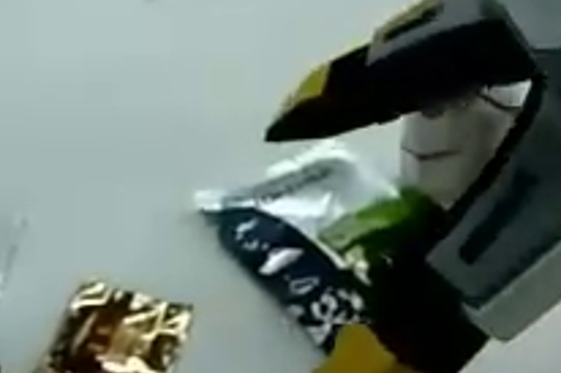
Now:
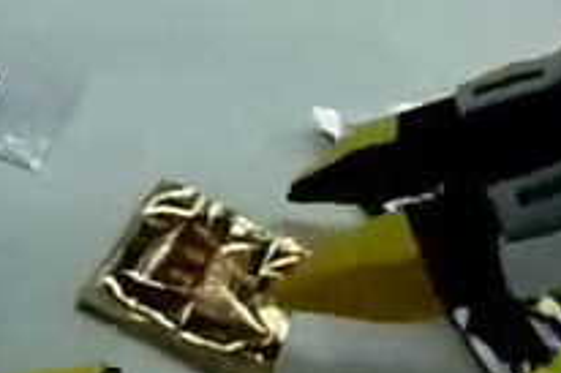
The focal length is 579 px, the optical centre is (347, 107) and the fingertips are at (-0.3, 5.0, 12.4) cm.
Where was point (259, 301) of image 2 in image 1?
[154, 353]
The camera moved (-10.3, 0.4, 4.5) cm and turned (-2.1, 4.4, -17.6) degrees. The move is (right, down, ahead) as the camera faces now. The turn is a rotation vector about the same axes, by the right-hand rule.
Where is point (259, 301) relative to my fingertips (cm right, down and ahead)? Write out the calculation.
Same point in image 1: (154, 353)
Lens distortion: too large to triangulate
Depth by eye ~ 18.2 cm
Right of the camera ~ -2.9 cm
Down from the camera ~ 6.4 cm
From the fingertips = (right, down, depth) - fingertips = (-2.9, 6.4, 18.2) - (-0.3, 5.0, 12.4) = (-2.6, 1.4, 5.8) cm
Would the fingertips close on that exact spot? no
